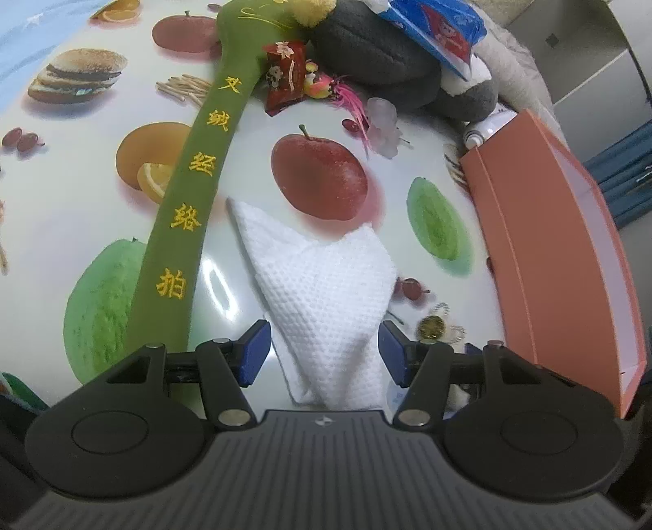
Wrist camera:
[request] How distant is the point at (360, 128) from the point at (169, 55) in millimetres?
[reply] 209
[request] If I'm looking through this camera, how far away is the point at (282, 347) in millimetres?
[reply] 175
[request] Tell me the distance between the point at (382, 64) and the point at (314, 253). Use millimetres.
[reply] 203
